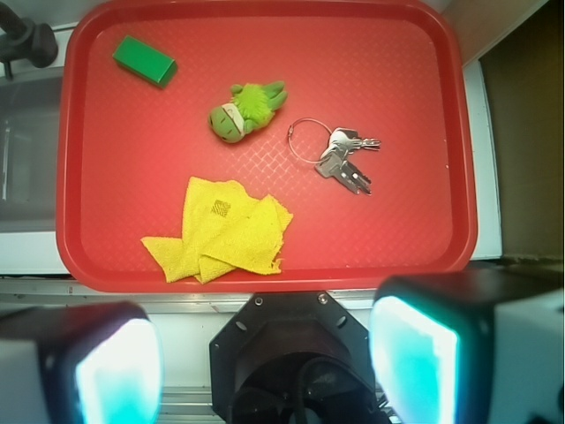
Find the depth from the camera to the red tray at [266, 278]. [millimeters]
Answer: 263
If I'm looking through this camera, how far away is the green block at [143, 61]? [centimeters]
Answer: 27.8
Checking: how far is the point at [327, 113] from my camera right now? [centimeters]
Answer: 28.6
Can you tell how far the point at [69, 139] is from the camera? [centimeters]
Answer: 27.1
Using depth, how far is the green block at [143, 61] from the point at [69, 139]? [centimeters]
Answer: 10.5
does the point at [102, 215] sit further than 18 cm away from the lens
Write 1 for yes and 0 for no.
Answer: 1
